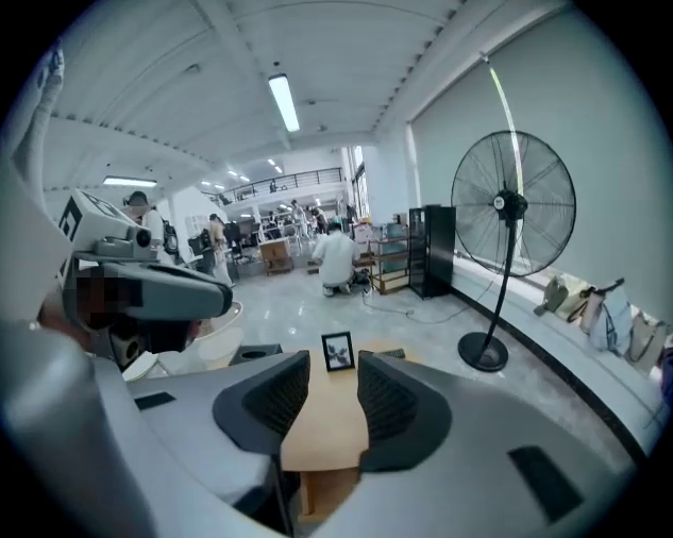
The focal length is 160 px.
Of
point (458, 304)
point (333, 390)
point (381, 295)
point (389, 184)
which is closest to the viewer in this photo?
point (333, 390)

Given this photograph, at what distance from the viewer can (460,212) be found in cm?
165.1

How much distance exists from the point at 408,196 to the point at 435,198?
52.5 centimetres

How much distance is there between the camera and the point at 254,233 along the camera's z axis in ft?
12.698

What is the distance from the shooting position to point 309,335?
1.499 m

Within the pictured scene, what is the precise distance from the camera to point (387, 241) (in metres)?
1.911

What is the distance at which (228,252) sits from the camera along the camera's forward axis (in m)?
3.573

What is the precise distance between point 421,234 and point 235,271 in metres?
4.285

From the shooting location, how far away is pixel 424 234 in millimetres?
1604

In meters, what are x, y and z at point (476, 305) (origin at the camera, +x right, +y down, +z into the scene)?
(1.511, 0.389, 1.374)

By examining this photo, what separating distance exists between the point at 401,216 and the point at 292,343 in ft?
9.023

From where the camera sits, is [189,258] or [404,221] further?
[189,258]

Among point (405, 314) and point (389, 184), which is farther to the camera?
point (389, 184)

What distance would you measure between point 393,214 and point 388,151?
52.88 inches

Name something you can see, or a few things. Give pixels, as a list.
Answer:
- standing fan (512, 209)
- table (325, 422)

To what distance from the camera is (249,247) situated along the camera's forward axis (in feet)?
13.395

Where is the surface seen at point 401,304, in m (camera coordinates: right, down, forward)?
(0.758, 0.415, 1.771)

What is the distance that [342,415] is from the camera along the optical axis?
0.396 metres
